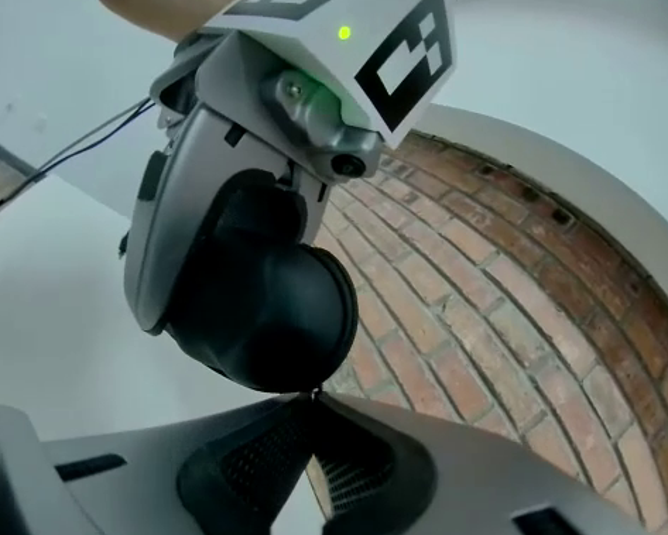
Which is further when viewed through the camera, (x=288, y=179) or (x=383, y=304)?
(x=383, y=304)

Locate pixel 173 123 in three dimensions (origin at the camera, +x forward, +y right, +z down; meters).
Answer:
(0.111, -0.108, -0.104)

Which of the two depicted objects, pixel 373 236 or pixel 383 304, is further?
pixel 373 236

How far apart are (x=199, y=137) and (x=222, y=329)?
0.276ft

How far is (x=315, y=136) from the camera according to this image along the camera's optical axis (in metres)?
0.10

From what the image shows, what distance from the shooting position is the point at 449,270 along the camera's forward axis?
15.03 inches

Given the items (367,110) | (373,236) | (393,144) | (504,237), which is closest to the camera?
(367,110)

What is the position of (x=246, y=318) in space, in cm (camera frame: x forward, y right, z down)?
(8.6, -3.8, 2.2)

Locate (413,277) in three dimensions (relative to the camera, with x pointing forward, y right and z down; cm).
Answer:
(41.2, 15.7, 1.8)

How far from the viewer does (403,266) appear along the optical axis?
1.426 feet

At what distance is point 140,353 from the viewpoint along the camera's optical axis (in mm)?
233

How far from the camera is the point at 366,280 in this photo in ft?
1.52

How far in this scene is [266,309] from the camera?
0.227ft

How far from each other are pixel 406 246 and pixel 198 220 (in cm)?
42.7

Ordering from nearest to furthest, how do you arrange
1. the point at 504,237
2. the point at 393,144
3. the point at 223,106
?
the point at 223,106 → the point at 393,144 → the point at 504,237

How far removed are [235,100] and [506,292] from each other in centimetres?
42.5

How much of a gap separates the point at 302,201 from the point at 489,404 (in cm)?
37.1

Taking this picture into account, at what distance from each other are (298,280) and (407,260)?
0.40 m

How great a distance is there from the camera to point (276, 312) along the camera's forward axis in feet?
0.23

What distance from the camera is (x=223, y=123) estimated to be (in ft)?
0.26

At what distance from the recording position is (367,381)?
1.158 ft

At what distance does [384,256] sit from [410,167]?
0.29m

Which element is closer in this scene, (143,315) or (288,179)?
(143,315)
